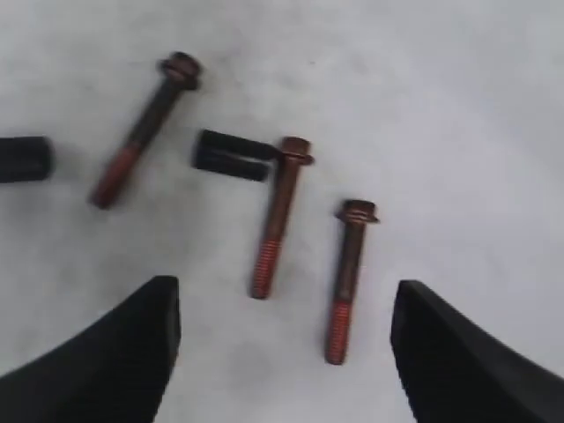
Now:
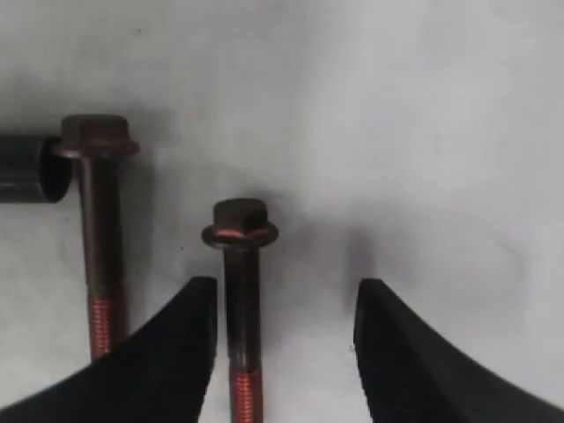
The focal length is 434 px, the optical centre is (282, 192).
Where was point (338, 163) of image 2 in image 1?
[397, 195]
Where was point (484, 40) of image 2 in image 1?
[472, 146]
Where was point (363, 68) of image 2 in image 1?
[413, 147]
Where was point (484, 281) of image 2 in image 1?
[475, 285]
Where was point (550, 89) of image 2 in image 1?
[505, 178]
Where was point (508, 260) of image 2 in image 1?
[487, 273]
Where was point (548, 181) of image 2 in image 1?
[507, 229]
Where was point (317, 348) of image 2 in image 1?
[375, 315]
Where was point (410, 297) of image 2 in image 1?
[433, 287]
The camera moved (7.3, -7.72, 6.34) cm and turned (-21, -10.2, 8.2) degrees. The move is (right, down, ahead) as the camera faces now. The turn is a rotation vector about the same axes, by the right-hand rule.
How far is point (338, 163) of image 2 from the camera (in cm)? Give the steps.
Match in image 1: (397, 195)
Lens distortion: small
With the camera's turn undone = (397, 195) rotated by (21, 10.2, -8.2) degrees = (485, -3)
Shift in y = -3 - 163 = -166 px
Pixels from centre = -3 - 192 = -195 px
Depth = (focal length × move down - pixels from centre × move ahead) / shift = (434 × (-7.72) - (-195) × 6.34) / (-166) = (-3350.48 - (-1236.3)) / (-166) = -2114.18 / (-166) = 12.7 cm
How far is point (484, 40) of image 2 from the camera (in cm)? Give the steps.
Match in image 1: (472, 146)
Lens distortion: small
With the camera's turn undone = (472, 146) rotated by (21, 10.2, -8.2) degrees = (585, -88)
Shift in y = -88 - 40 = -128 px
Pixels from centre = -88 - 192 = -280 px
Depth = (focal length × move down - pixels from centre × move ahead) / shift = (434 × (-7.72) - (-280) × 6.34) / (-128) = (-3350.48 - (-1775.2)) / (-128) = -1575.28 / (-128) = 12.3 cm
